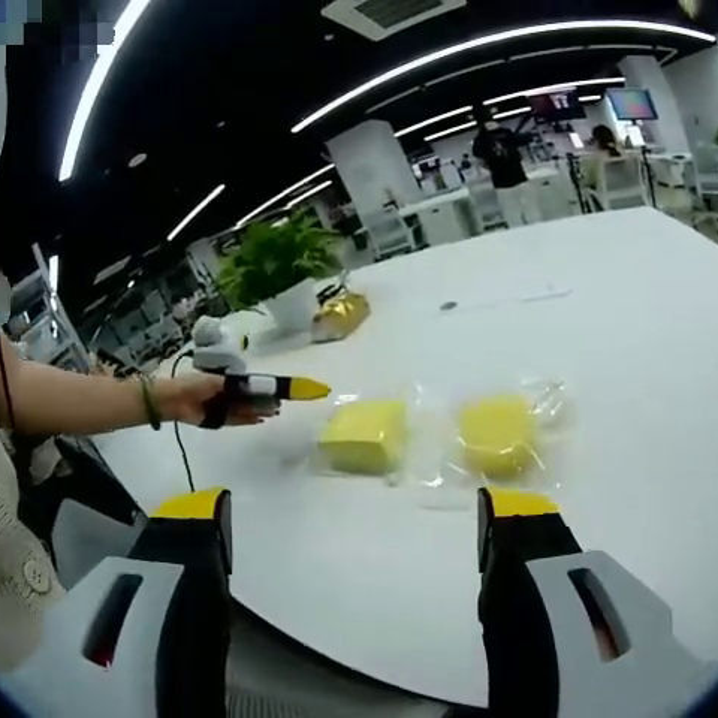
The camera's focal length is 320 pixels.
Give three numbers, x, y, z, in centimetres: the position of the plant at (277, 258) relative to the camera, with axes x right, y down, z forward.
(-20.0, -25.2, 78.8)
